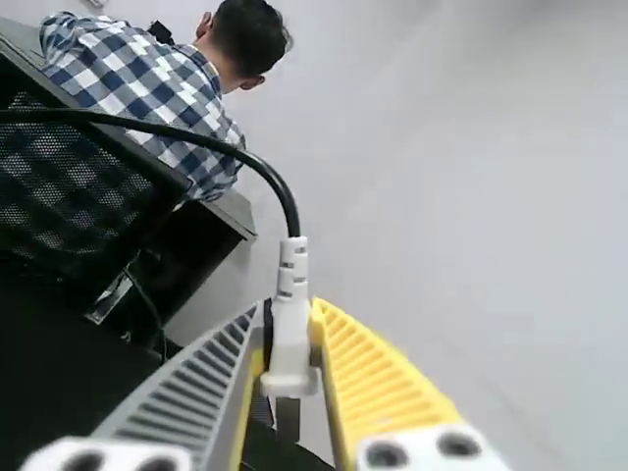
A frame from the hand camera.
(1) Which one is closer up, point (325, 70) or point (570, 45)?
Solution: Point (570, 45)
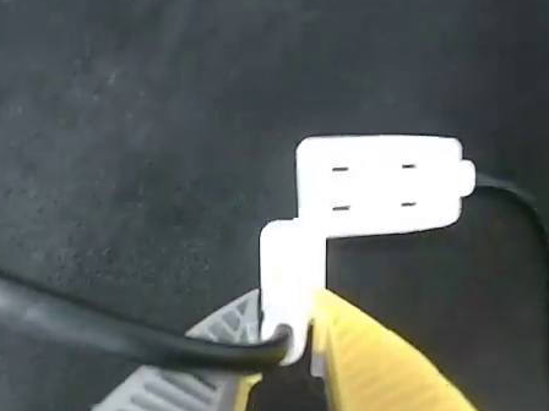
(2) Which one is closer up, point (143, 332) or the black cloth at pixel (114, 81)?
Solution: Point (143, 332)
